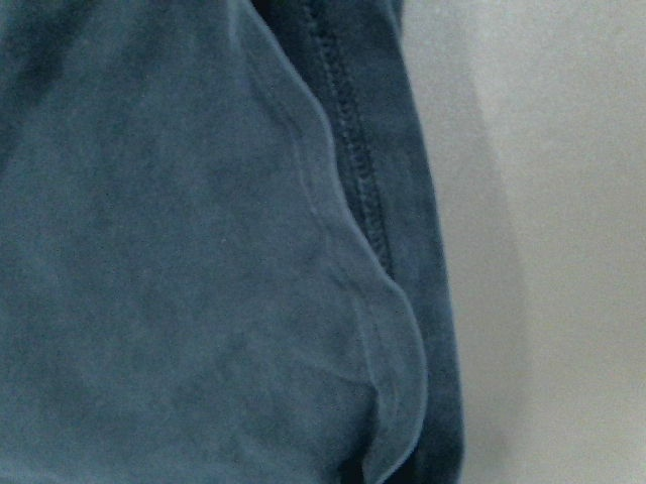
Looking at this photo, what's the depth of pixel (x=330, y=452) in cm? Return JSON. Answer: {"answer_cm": 14.7}
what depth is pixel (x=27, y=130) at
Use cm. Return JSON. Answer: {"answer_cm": 14.9}
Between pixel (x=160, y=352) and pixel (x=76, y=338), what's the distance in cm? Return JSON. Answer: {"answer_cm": 3.1}
